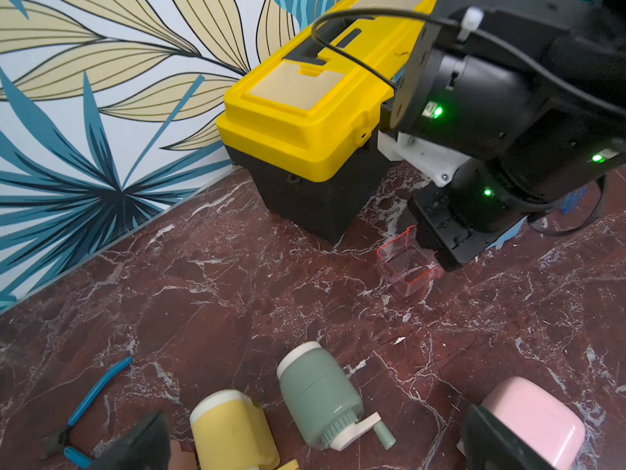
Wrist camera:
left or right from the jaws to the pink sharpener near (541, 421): right
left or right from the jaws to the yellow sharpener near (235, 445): left
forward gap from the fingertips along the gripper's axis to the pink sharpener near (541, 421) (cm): 8
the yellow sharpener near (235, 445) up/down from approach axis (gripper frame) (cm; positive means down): +15
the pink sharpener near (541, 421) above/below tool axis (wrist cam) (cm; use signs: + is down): +11
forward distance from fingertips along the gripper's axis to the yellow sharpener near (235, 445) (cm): 9
